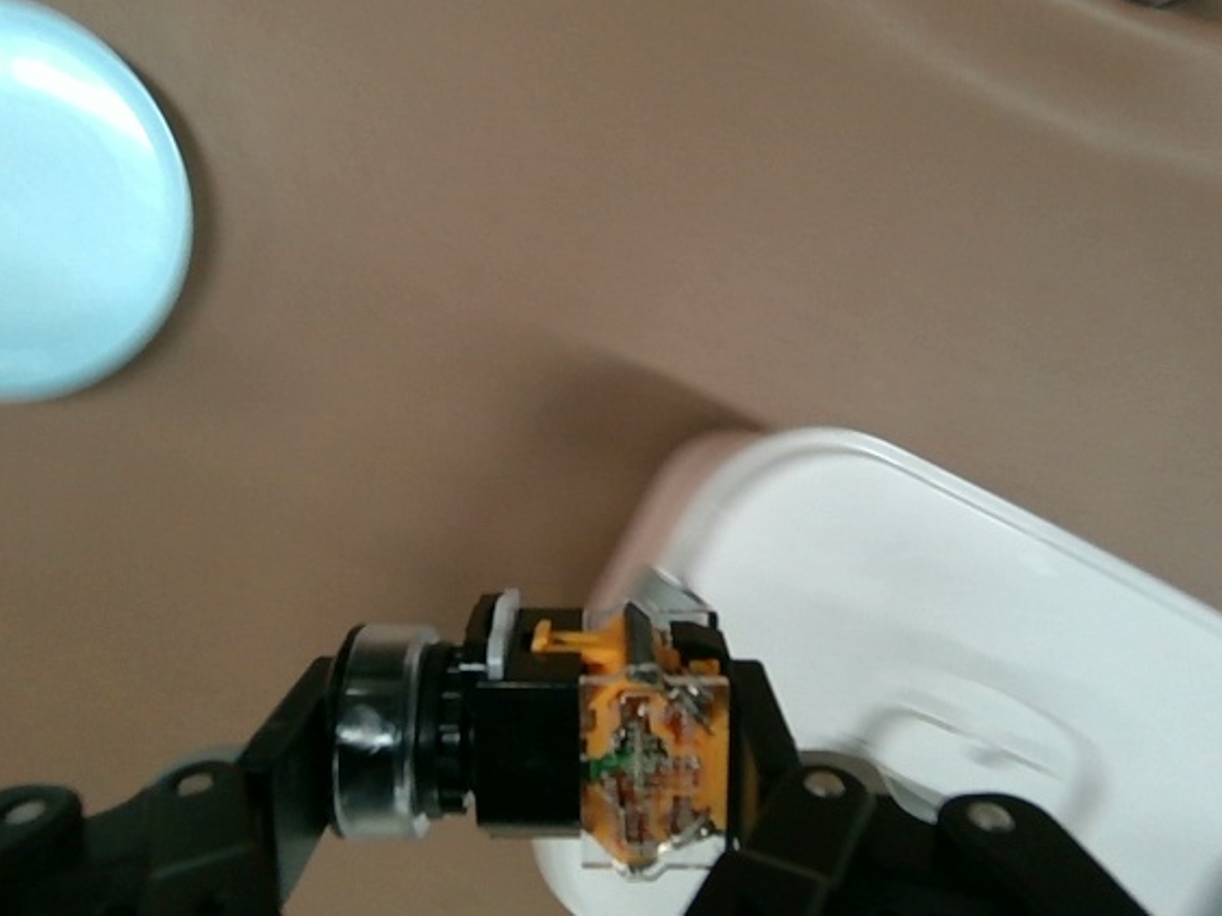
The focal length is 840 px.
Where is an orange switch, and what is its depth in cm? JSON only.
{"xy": [637, 754], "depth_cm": 12.6}
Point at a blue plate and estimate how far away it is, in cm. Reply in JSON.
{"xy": [18, 187], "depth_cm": 40.7}
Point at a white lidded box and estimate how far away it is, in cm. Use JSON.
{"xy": [971, 632], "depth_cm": 34.8}
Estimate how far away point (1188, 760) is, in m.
0.371
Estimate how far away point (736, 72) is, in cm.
45.3
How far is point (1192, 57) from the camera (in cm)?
48.0
